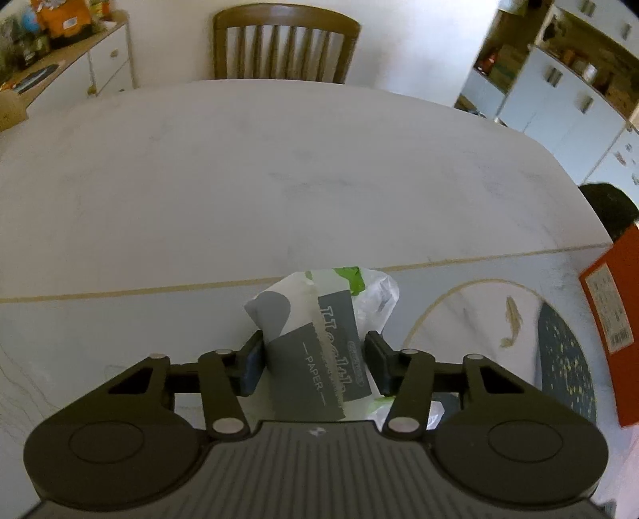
Straight-line distance, the surface at (122, 123) to the surface at (374, 64)? Measure in cm.
=> I'd say 91.2 cm.
Can you tell me whether the surface at (388, 370) or the surface at (348, 89) is closer to the camera?
=> The surface at (388, 370) is nearer the lens.
I need to know which of the surface at (122, 123) and the surface at (526, 85) is farther from the camera.
=> The surface at (526, 85), by depth.
Compute the depth of the surface at (442, 354) in camera coordinates. Measure in cm.
=> It's roughly 18.0 cm from the lens.
Depth to the surface at (374, 64), please. Measure in cm.
=> Estimated at 85.1 cm.
Between the surface at (442, 354) and the surface at (388, 370), how far is it? Measure in cm.
=> About 9.9 cm.
What depth does the camera see the surface at (402, 104) at? Measure in cm.
=> It's about 36.0 cm away.
How far apart are the surface at (526, 85) and the surface at (402, 104) in real space, point to point? Measure in cm.
=> Close to 216.5 cm.
